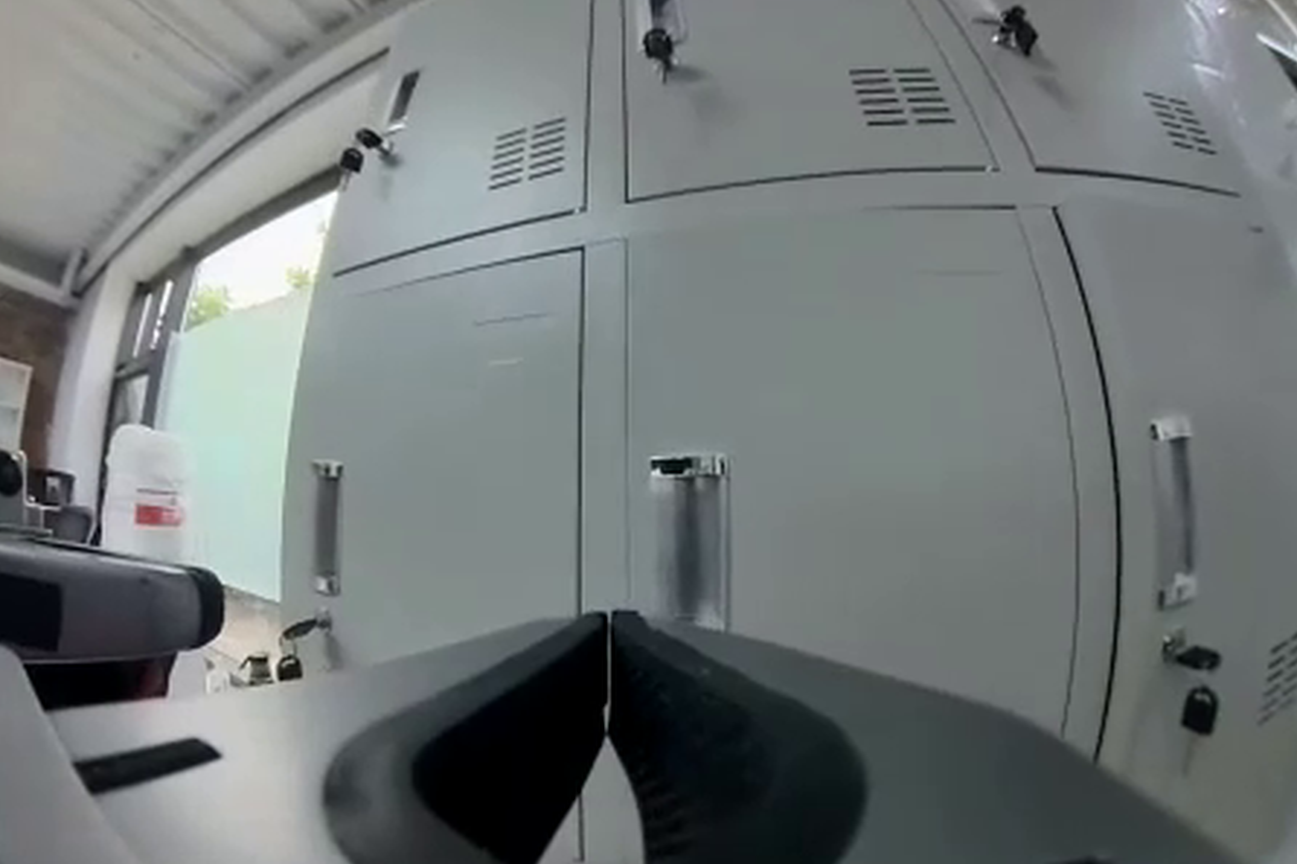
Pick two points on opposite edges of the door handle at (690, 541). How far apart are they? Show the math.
True size ≈ 4.2 cm
Edge pixels: (652, 541), (728, 541)
Apparent size = 728 − 652 = 76 px
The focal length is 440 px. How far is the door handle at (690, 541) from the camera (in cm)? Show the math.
Depth = focal length × true size ÷ apparent size = 440 × 4.2 ÷ 76 = 24.3 cm
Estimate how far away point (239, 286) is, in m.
1.782
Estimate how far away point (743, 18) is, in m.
0.302
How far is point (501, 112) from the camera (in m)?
0.352
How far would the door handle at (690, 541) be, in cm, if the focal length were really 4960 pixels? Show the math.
Depth = focal length × true size ÷ apparent size = 4960 × 4.2 ÷ 76 = 274.1 cm
